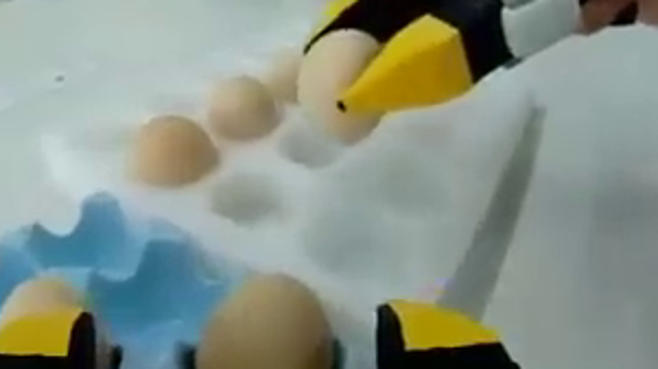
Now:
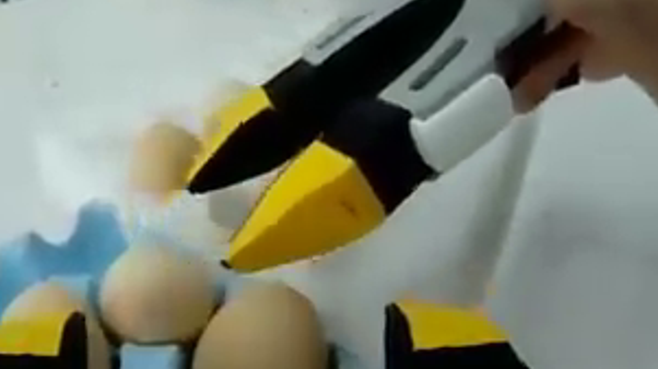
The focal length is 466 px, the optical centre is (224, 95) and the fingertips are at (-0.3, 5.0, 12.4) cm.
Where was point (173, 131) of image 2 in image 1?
[177, 124]
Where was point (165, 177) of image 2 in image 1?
[167, 169]
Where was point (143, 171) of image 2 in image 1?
[146, 163]
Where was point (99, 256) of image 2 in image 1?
[101, 247]
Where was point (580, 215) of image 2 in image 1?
[598, 199]
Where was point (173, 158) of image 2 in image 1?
[177, 149]
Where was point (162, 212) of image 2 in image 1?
[164, 203]
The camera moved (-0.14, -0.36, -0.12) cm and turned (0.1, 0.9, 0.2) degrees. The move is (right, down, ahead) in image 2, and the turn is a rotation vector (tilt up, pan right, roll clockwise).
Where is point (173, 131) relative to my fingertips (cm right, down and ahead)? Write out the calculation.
Match in image 1: (177, 124)
Lens distortion: small
With the camera's turn undone = (177, 124) rotated by (-0.1, -0.9, -0.2) degrees = (170, 125)
Disparity in y = 125 - 131 = -6 px, too small to triangulate
Depth by eye ~ 22.5 cm
Right of the camera = (x - centre x) * depth / focal length = (173 - 224) * 22.5 / 466 = -2.5 cm
Down from the camera = (y - centre y) * depth / focal length = (131 - 95) * 22.5 / 466 = 1.7 cm
From the fingertips = (right, down, depth) - fingertips = (-2.5, 1.7, 22.5) - (-0.3, 5.0, 12.4) = (-2.2, -3.3, 10.1) cm
Would the fingertips close on that exact spot? no
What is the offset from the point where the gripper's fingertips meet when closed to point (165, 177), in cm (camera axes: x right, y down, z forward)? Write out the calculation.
Match in image 1: (167, 169)
Lens distortion: small
With the camera's turn undone = (167, 169) rotated by (-0.1, -0.9, -0.2) degrees = (160, 170)
Disparity in y = 170 - 177 = -7 px, too small to triangulate
Depth by eye ~ 21.1 cm
Right of the camera ~ -2.8 cm
Down from the camera ~ 3.8 cm
From the fingertips = (right, down, depth) - fingertips = (-2.8, 3.8, 21.1) - (-0.3, 5.0, 12.4) = (-2.5, -1.2, 8.7) cm
Would the fingertips close on that exact spot? no
